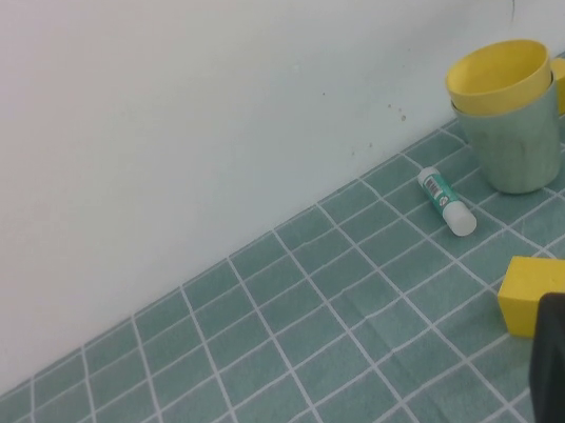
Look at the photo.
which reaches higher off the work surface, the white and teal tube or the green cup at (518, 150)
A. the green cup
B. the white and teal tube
A. the green cup
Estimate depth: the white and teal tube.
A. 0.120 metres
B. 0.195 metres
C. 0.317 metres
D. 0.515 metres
D. 0.515 metres
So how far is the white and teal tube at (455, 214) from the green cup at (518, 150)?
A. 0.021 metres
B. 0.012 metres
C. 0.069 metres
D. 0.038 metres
C. 0.069 metres
